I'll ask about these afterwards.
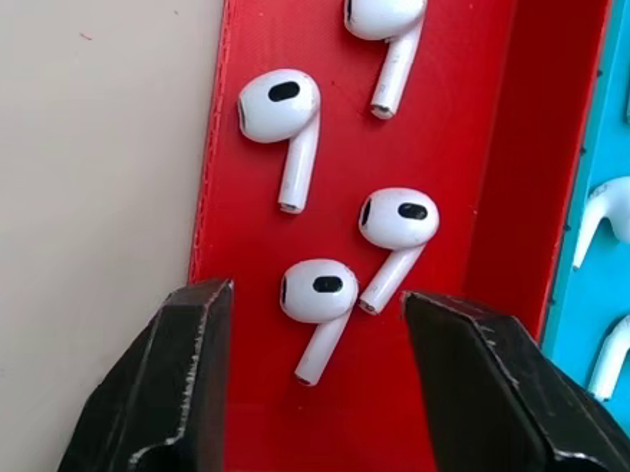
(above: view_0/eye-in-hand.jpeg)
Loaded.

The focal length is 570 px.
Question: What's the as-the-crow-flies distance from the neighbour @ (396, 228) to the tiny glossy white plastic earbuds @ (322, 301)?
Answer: 0.9 inches

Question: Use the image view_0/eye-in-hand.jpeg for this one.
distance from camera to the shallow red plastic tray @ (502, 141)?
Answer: 5.6 inches

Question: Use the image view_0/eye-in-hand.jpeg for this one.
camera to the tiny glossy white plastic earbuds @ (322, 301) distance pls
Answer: 5.0 inches

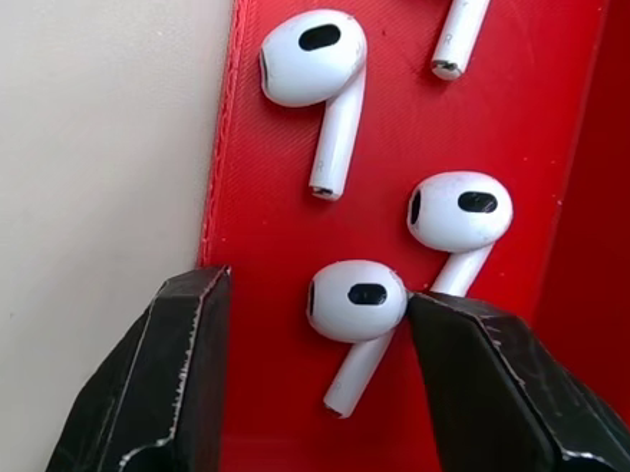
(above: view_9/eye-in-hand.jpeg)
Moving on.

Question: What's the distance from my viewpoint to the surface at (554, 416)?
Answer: 2.6 inches

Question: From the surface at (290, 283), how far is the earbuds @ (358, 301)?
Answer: 0.6 inches

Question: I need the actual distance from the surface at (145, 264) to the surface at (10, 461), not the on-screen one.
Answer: 1.9 inches

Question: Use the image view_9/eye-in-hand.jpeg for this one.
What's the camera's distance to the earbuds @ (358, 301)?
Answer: 3.8 inches

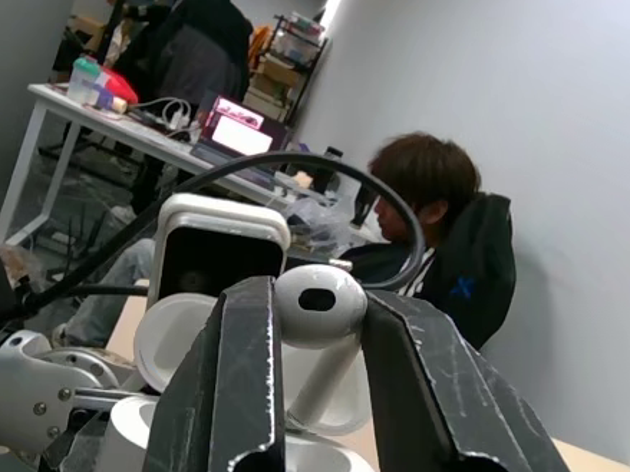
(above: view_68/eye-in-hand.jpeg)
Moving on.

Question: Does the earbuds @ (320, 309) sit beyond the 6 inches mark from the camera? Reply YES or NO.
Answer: NO

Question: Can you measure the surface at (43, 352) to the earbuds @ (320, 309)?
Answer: 8.6 inches

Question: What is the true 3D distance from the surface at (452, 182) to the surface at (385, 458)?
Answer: 45.3 inches

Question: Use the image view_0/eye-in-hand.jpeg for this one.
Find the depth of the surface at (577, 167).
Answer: 4.8 inches

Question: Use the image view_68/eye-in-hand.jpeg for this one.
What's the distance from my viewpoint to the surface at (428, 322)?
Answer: 3.2 inches

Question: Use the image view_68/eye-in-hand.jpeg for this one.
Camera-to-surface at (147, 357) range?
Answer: 6.7 inches

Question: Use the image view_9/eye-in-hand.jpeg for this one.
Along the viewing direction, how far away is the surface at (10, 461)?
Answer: 4.1 inches

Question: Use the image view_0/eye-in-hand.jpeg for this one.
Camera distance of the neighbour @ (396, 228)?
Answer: 5.2 inches

